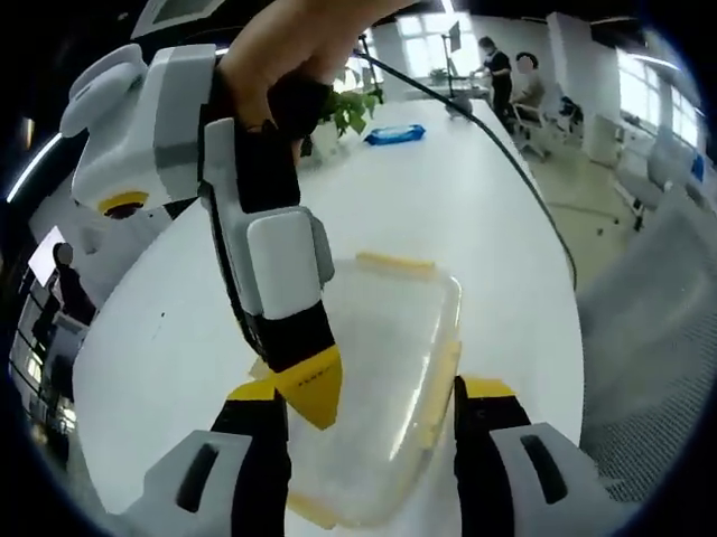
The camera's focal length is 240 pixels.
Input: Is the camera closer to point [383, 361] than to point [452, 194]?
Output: yes
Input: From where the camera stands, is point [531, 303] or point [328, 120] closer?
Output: point [531, 303]
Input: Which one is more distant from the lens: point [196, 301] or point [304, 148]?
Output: point [304, 148]
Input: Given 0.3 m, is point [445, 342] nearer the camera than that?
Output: yes
